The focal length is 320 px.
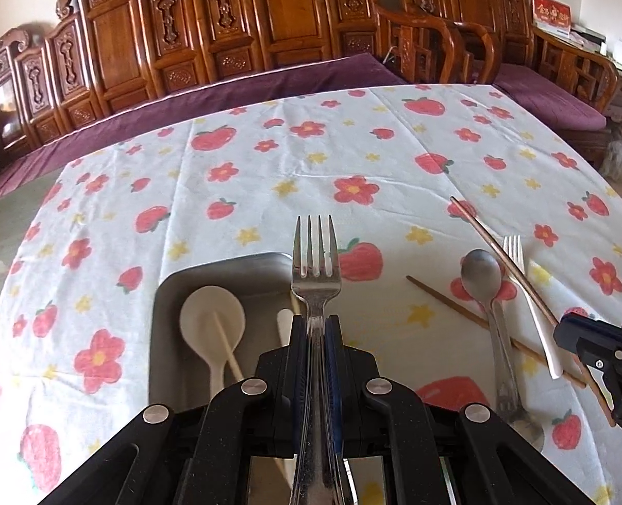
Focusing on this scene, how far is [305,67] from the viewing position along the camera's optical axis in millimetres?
1006

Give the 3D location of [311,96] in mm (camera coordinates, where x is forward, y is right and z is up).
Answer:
(568, 0, 306)

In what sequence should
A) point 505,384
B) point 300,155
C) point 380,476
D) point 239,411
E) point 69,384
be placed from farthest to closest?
point 300,155, point 69,384, point 505,384, point 380,476, point 239,411

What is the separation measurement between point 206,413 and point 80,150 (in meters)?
1.153

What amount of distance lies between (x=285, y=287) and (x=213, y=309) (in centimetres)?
6.5

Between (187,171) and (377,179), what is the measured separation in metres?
0.273

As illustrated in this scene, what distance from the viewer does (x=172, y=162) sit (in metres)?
0.460

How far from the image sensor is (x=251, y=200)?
37.5 centimetres

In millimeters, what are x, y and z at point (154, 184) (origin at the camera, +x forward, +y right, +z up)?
(426, -233, 100)

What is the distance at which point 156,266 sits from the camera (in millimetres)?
322

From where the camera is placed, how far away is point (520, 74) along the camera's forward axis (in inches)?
36.34

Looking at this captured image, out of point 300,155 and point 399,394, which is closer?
point 399,394

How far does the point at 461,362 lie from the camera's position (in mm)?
226

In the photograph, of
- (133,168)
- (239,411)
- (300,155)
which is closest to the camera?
(239,411)

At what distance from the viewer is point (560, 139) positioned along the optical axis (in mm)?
432

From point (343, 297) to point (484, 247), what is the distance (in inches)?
6.29

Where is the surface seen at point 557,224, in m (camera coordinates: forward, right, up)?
(0.306, 0.306, 0.033)

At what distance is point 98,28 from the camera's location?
805 millimetres

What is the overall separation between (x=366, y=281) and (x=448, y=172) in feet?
0.673

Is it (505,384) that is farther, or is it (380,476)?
(505,384)

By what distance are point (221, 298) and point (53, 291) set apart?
266mm

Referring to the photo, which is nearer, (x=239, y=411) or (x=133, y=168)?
(x=239, y=411)

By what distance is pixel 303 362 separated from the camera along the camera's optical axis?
9.4cm
